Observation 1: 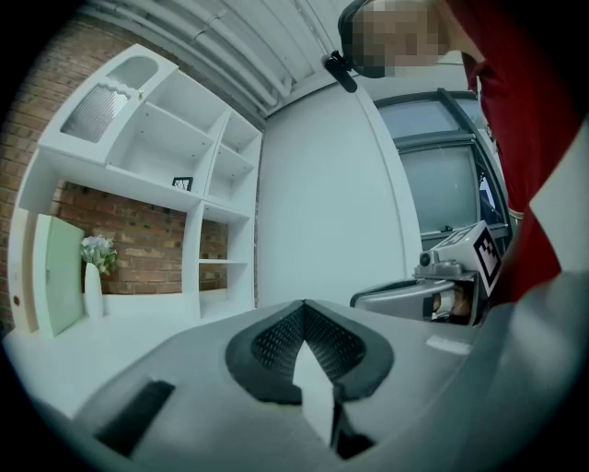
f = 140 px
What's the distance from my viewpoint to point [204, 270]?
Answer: 75.3 cm
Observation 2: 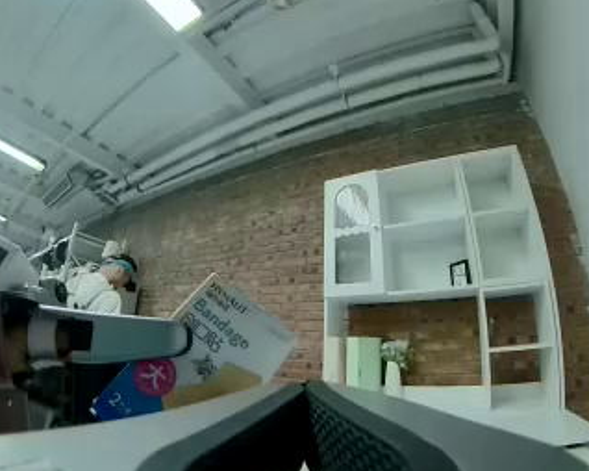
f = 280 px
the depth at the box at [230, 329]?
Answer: 21.2 cm
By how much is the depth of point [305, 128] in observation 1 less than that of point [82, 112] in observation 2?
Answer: 125.8 cm
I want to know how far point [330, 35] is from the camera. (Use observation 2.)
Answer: 168.0 cm
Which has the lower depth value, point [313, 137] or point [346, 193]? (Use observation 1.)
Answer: point [346, 193]
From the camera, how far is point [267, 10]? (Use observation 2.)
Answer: 154.4 cm
